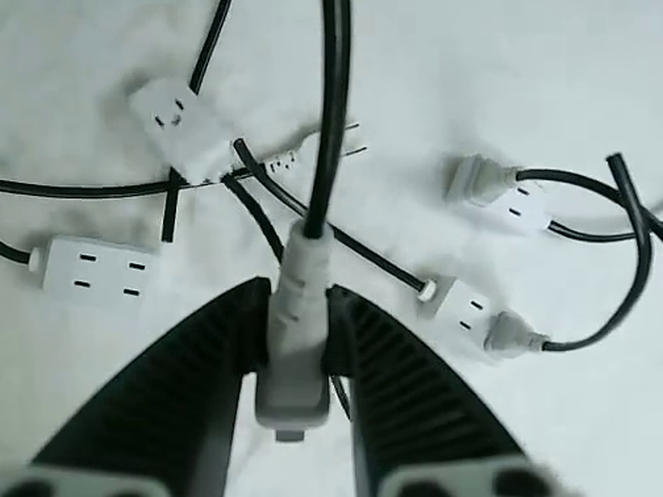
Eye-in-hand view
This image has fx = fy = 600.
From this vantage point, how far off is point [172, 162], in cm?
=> It's roughly 27.5 cm from the lens.
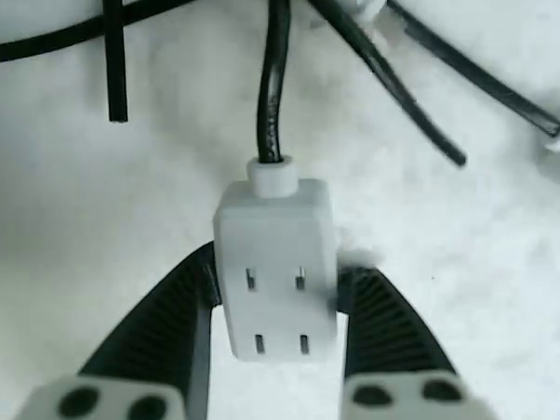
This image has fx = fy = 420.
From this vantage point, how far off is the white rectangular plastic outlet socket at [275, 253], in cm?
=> It's roughly 11.1 cm from the lens.
